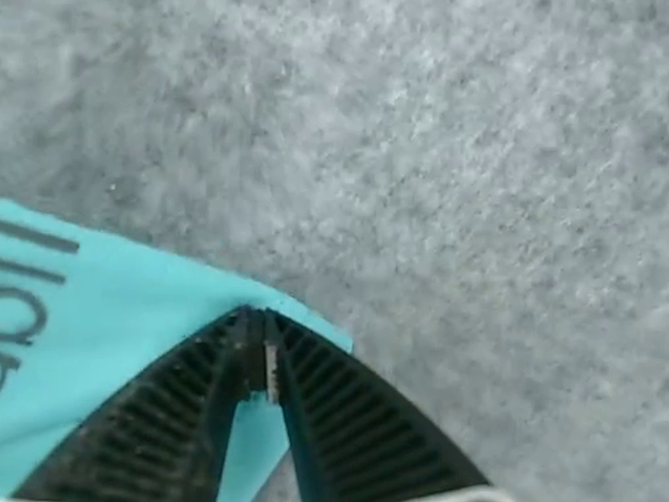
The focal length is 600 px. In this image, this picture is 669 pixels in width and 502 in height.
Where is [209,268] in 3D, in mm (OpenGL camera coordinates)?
(-26, -4, -122)

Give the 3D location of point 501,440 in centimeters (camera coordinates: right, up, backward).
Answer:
(4.1, -4.7, -15.2)

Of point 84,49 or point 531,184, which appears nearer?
point 84,49

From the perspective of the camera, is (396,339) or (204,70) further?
(396,339)

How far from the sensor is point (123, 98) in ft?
0.368

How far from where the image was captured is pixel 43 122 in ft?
0.362

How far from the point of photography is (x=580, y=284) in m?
0.144

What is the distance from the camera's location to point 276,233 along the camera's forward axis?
12.5 centimetres

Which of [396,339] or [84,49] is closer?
[84,49]

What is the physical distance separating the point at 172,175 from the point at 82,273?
27 mm

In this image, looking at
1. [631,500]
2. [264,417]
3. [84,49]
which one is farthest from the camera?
[631,500]

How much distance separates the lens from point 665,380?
157mm

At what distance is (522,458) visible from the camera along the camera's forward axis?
0.508 ft

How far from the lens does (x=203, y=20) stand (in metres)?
0.111

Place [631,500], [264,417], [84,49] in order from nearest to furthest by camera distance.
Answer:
[84,49], [264,417], [631,500]

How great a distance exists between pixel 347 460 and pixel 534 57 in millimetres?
88

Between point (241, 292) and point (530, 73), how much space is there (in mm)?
75

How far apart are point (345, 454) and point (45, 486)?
0.140ft

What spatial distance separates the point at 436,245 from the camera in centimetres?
13.4

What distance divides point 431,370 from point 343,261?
0.116 ft

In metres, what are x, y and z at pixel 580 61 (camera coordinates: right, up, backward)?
(0.051, 0.039, -0.128)

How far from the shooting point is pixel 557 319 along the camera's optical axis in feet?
0.479

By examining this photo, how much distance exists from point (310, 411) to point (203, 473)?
20mm
